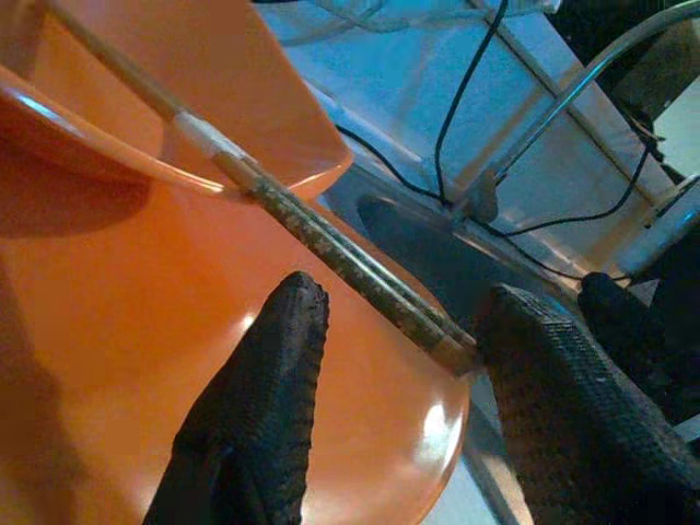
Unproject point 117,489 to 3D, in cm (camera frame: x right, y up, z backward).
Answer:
(-5.1, -4.8, -9.7)

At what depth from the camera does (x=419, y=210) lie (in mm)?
505

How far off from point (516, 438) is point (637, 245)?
0.709 m

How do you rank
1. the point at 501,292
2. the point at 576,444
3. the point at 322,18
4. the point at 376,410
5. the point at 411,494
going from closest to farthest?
the point at 576,444 < the point at 501,292 < the point at 411,494 < the point at 376,410 < the point at 322,18

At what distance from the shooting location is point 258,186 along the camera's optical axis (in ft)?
0.394

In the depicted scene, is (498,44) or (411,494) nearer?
(411,494)

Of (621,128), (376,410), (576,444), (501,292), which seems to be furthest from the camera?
(621,128)

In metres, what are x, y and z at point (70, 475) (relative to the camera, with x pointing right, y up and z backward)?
(-0.059, -0.043, -0.094)

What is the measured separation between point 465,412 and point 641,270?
1.982 ft

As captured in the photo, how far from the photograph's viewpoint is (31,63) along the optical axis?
15.9cm

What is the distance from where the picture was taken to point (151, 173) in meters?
0.106

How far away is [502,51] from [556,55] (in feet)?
0.193

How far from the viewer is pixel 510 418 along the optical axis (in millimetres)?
78

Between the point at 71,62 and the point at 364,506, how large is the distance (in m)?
0.187

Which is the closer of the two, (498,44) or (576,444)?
(576,444)

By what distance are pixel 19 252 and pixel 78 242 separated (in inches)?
0.68

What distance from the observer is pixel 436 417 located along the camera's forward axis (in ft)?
0.579

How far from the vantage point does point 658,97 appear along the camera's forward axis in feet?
2.070

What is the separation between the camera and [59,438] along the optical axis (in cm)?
9.8

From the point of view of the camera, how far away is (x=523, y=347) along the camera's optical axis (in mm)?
77

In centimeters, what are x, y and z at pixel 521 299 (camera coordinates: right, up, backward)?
(3.2, -0.6, -8.4)

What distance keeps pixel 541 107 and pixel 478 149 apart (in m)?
0.092

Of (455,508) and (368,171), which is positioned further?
(368,171)
